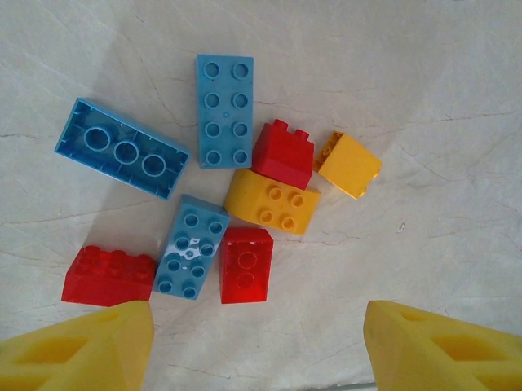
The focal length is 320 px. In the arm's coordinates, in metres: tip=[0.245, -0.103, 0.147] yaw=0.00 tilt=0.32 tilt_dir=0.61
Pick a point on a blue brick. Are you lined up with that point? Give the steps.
Blue brick: pixel (100, 138)
Spot straight below the gripper: (208, 202)
Offset right in the image ≈ -0.057 m
Offset up in the image ≈ 0.043 m
Image right, in the arm's axes = (cos(yaw), sin(yaw)) = (cos(0.00), sin(0.00)) = (1.000, 0.000)
Image up, in the arm's axes = (-sin(yaw), cos(yaw)) = (0.000, 1.000)
Move = offset right * image right + offset up * image up = -0.057 * (1.000, 0.000) + 0.043 * (0.000, 1.000) = (-0.057, 0.043) m
Goal = tip + move = (0.245, -0.103) + (-0.057, 0.043) = (0.188, -0.060) m
Length of the move = sqrt((-0.057)^2 + 0.043^2) = 0.071 m
Lined up (within 0.02 m)? 0.071 >= 0.02, so no
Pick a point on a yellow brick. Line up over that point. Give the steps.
Yellow brick: pixel (259, 199)
Spot straight below the gripper: (208, 202)
Offset right in the image ≈ 0.031 m
Offset up in the image ≈ 0.001 m
Image right, in the arm's axes = (cos(yaw), sin(yaw)) = (cos(0.00), sin(0.00)) = (1.000, 0.000)
Image up, in the arm's axes = (-sin(yaw), cos(yaw)) = (0.000, 1.000)
Move = offset right * image right + offset up * image up = 0.031 * (1.000, 0.000) + 0.001 * (0.000, 1.000) = (0.031, 0.001) m
Goal = tip + move = (0.245, -0.103) + (0.031, 0.001) = (0.276, -0.102) m
Length of the move = sqrt(0.031^2 + 0.001^2) = 0.031 m
Lined up before moving (within 0.02 m)? 0.031 >= 0.02, so no
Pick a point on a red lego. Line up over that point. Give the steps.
Red lego: pixel (106, 278)
Spot straight below the gripper: (208, 202)
Offset right in the image ≈ -0.063 m
Offset up in the image ≈ -0.036 m
Image right, in the arm's axes = (cos(yaw), sin(yaw)) = (cos(0.00), sin(0.00)) = (1.000, 0.000)
Image up, in the arm's axes = (-sin(yaw), cos(yaw)) = (0.000, 1.000)
Move = offset right * image right + offset up * image up = -0.063 * (1.000, 0.000) + (-0.036) * (0.000, 1.000) = (-0.063, -0.036) m
Goal = tip + move = (0.245, -0.103) + (-0.063, -0.036) = (0.182, -0.139) m
Length of the move = sqrt((-0.063)^2 + (-0.036)^2) = 0.073 m
Lined up before moving (within 0.02 m)? 0.073 >= 0.02, so no
